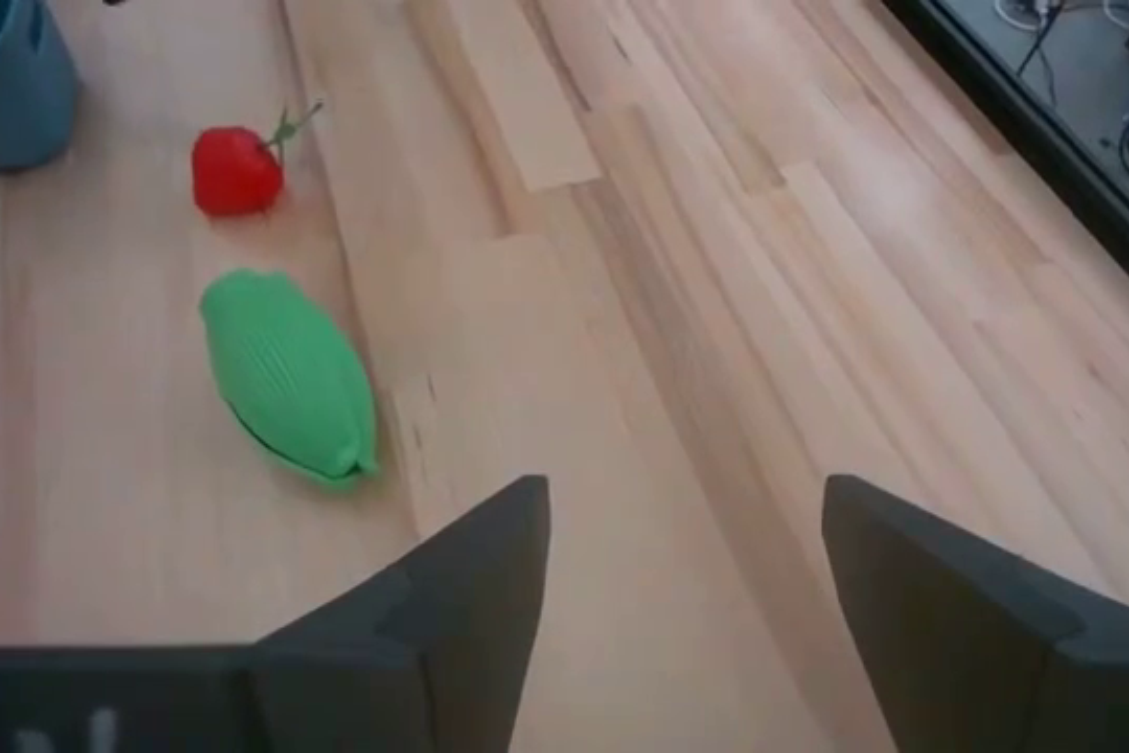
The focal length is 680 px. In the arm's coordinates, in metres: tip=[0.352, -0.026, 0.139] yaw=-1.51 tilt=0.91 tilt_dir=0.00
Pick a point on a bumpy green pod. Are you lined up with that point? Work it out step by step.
Bumpy green pod: at (291, 377)
Going straight down, the gripper lands at: (623, 658)
Gap right in the picture: about -0.121 m
Gap up in the picture: about 0.084 m
Picture right, in the arm's axes = (cos(yaw), sin(yaw)) = (cos(-1.51), sin(-1.51)) = (0.061, -0.998)
Picture up, in the arm's axes = (-sin(yaw), cos(yaw)) = (0.998, 0.061)
Move = gap right * picture right + gap up * picture up = -0.121 * (0.061, -0.998) + 0.084 * (0.998, 0.061) = (0.076, 0.126) m
New position = tip + move = (0.352, -0.026) + (0.076, 0.126) = (0.428, 0.100) m
Length of the move = sqrt(0.076^2 + 0.126^2) = 0.147 m
Lined up (within 0.02 m)? 0.147 >= 0.02, so no
